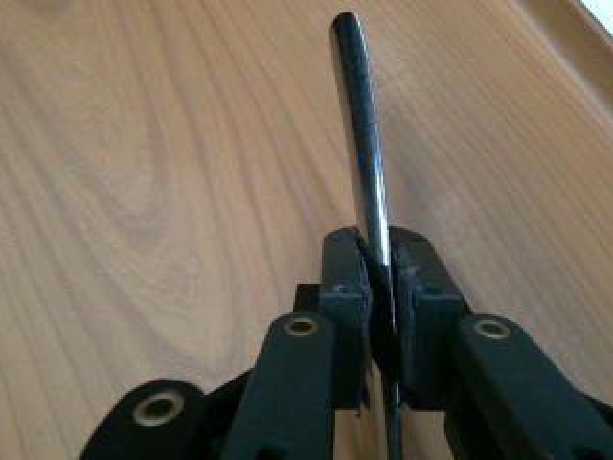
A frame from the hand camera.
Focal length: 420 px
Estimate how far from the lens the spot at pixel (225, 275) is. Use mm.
117 mm.

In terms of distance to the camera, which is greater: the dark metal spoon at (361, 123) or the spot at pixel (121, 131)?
The spot at pixel (121, 131).

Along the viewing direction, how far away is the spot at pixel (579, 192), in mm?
114 mm.

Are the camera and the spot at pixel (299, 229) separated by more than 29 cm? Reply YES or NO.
NO.

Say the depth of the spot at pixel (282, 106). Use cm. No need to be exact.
13 cm.

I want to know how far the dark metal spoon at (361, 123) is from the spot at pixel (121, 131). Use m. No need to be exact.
0.09 m.

